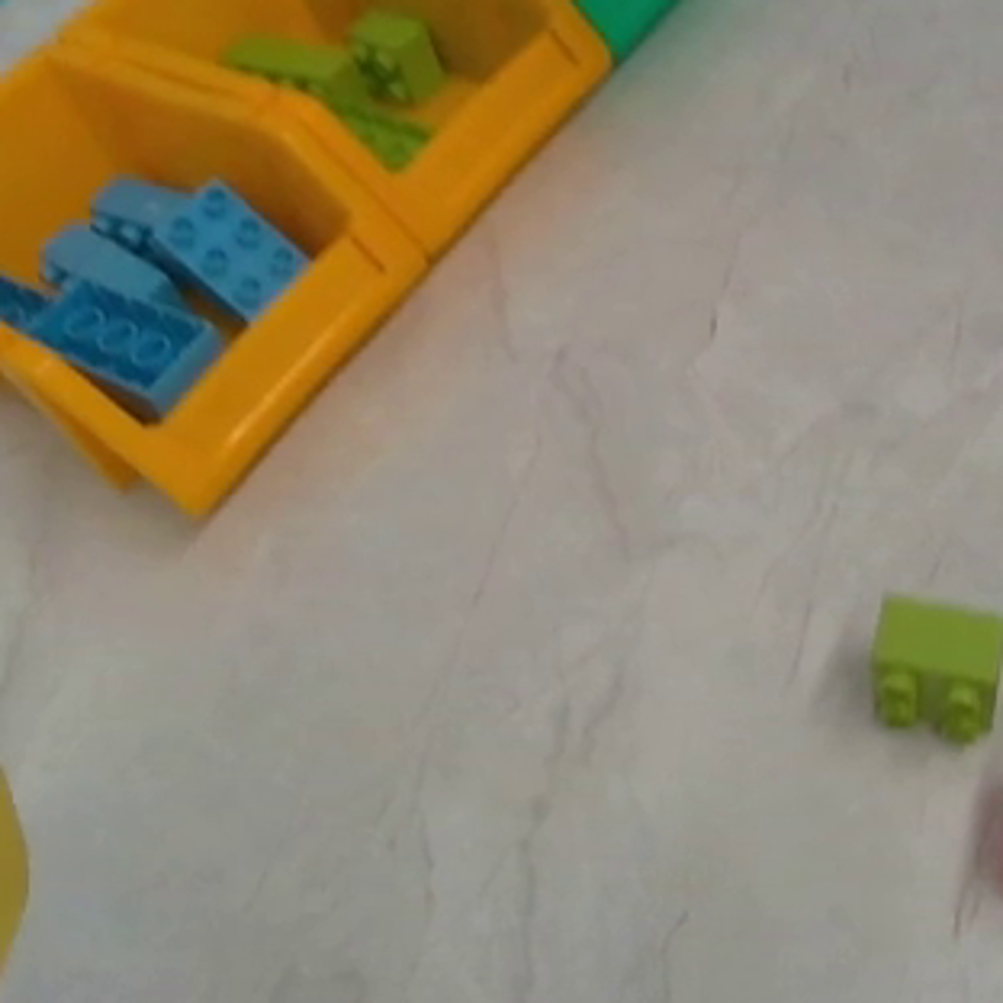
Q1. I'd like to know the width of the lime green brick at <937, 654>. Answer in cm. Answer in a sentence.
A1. Side to side, the width of the lime green brick at <937, 654> is about 3.0 centimeters.

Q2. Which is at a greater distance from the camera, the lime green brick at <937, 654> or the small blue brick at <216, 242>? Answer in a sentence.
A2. Of the lime green brick at <937, 654> and the small blue brick at <216, 242>, the more remote from the camera is the small blue brick.

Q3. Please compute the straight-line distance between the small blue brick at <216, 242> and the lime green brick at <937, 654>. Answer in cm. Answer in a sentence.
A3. The small blue brick at <216, 242> and the lime green brick at <937, 654> are 28.2 centimeters apart.

